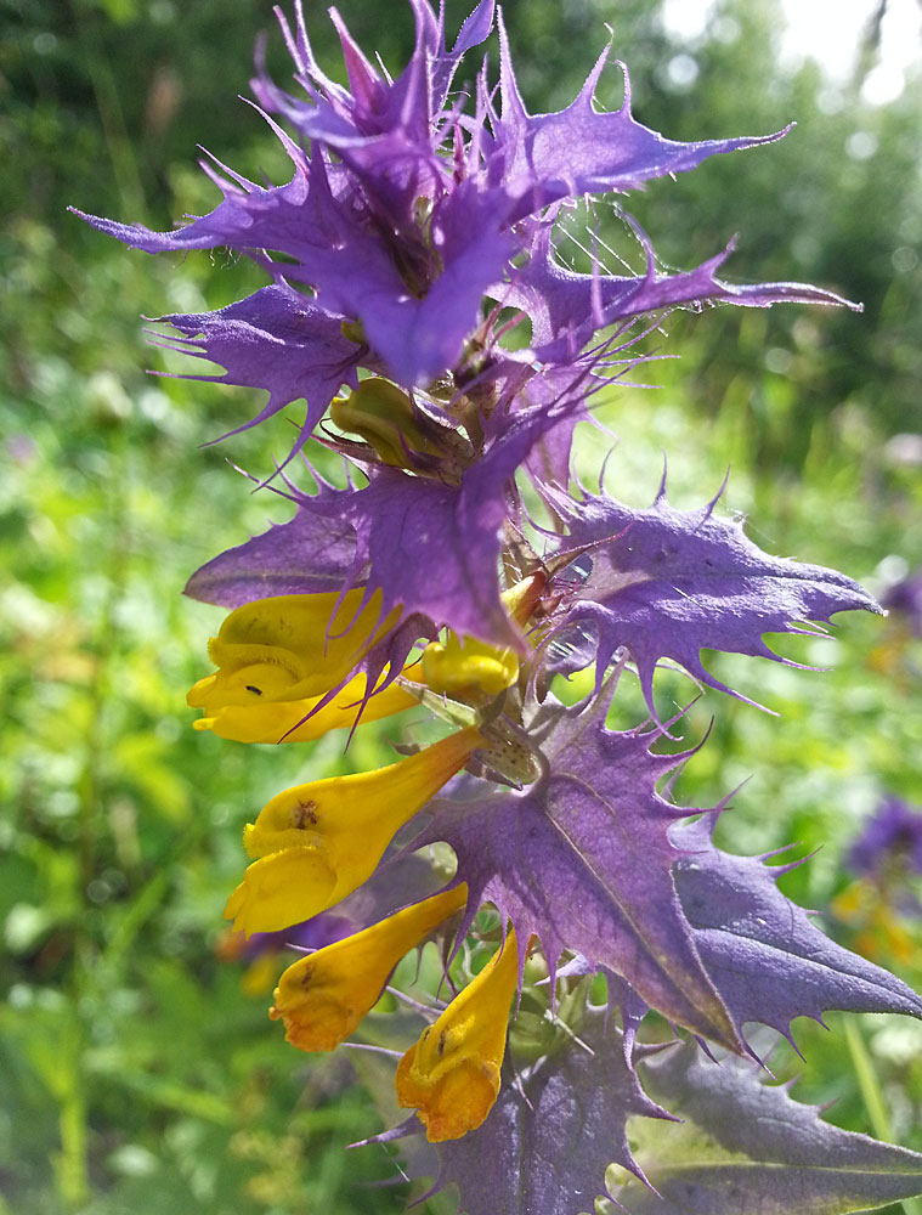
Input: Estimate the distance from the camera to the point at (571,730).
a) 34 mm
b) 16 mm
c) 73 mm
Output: c) 73 mm
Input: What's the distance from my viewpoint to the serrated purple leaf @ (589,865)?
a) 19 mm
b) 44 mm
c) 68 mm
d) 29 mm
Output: c) 68 mm
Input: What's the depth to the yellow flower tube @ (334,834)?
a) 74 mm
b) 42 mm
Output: a) 74 mm
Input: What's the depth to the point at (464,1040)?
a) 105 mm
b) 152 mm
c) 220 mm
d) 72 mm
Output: d) 72 mm
